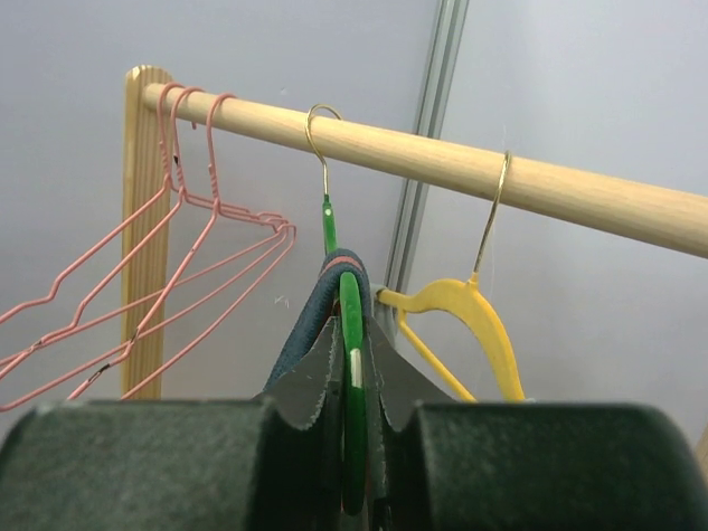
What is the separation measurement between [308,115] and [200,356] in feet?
1.583

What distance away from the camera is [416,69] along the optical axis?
62.0 centimetres

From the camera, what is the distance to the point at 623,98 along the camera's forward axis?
0.386 m

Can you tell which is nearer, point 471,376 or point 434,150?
point 434,150

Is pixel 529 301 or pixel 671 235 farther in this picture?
pixel 529 301

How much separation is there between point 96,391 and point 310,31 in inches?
23.21

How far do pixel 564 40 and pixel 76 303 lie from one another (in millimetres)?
666

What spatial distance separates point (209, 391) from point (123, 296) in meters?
0.281

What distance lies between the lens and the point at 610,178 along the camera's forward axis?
21.3 centimetres

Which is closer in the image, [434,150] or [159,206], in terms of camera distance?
[434,150]

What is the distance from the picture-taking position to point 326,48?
56.2cm

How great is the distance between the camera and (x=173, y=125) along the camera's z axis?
15.85 inches

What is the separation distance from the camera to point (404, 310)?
32.8cm

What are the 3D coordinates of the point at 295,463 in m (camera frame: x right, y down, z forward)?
(-0.006, 0.020, 0.043)

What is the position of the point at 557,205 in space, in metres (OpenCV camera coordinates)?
(0.104, -0.031, 0.223)

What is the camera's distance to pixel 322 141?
0.311 metres

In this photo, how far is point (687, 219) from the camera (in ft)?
0.629
